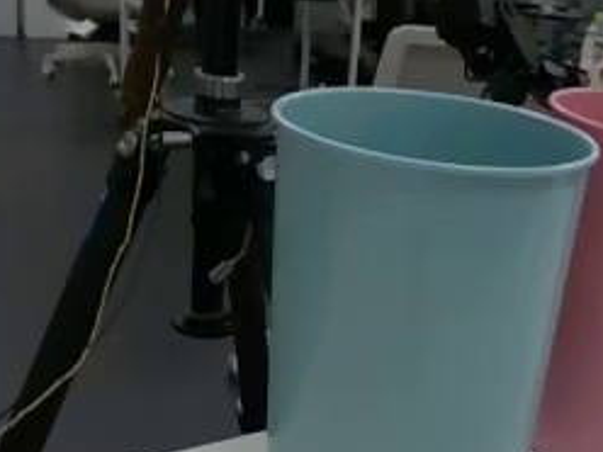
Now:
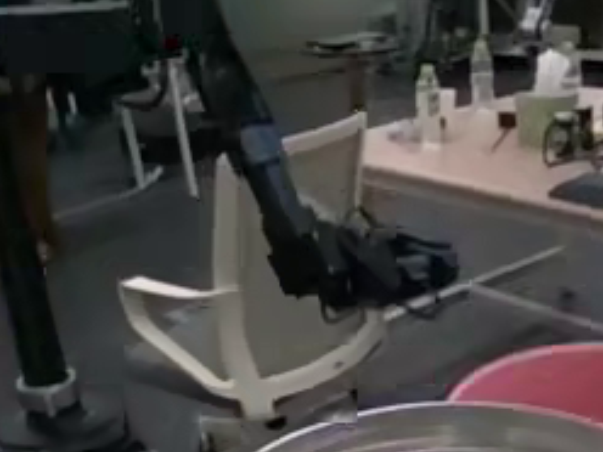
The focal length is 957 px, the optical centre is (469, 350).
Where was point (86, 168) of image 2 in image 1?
[257, 71]
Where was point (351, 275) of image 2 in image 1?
[497, 39]
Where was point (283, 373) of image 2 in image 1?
hidden
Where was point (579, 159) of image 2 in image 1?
out of view
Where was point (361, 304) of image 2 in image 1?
[497, 70]
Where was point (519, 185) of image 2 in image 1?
out of view
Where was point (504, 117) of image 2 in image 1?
out of view
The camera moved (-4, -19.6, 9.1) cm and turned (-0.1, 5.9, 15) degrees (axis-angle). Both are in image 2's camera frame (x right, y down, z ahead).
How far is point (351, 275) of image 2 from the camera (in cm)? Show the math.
Match in image 1: (497, 39)
Lens distortion: small
Without the rotation = (497, 39) rotated by (0.1, -5.9, -15) degrees = (317, 51)
Disparity in y = 51 − 275 = -224 px
Pixels from centre = 51 − 350 = -299 px
Depth = (focal length × move down − pixels from centre × move ahead) / disparity = (957 × (-19.6) − (-299) × 9.1) / (-224) = (-18757.2 − (-2720.9)) / (-224) = -16036.3 / (-224) = 71.6 cm
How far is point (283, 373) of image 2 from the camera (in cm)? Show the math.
Match in image 1: hidden, so can't triangulate
Depth ≈ 204.7 cm
